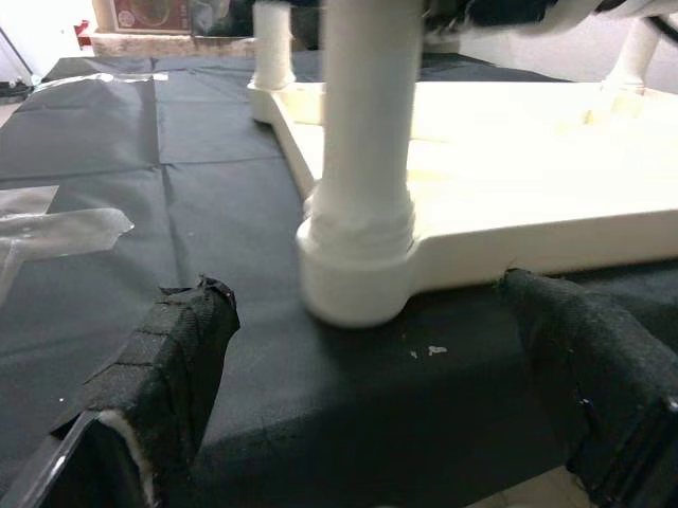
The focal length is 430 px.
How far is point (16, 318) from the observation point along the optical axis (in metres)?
0.197

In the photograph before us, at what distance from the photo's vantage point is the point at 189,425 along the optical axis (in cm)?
7.5

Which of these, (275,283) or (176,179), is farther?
(176,179)

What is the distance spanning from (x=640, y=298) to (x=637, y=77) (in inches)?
14.36

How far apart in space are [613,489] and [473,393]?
0.389 feet

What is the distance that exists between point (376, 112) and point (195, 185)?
0.705 feet

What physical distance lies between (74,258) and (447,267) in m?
0.202

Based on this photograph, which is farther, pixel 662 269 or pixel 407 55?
pixel 662 269

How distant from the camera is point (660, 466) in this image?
0.061m

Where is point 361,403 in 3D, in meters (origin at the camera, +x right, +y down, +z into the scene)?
(0.008, 0.057, 0.170)

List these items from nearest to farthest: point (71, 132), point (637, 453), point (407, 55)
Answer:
point (637, 453)
point (407, 55)
point (71, 132)

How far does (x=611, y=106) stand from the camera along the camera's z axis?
46.2cm

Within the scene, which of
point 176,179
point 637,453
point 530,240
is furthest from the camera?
point 176,179

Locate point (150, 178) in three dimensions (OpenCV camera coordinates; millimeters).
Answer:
(-149, -63, 337)

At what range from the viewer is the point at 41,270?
0.752ft

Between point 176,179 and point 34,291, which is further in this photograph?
point 176,179

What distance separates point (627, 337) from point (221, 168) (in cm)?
33.7

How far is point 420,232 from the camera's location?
0.622 ft

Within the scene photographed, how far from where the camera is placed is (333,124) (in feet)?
0.530

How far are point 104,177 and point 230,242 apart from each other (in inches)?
5.84

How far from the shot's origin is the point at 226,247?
257 millimetres

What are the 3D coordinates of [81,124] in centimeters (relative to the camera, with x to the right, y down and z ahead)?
(-26.9, -13.9, 44.4)

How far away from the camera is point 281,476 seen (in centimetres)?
15.9
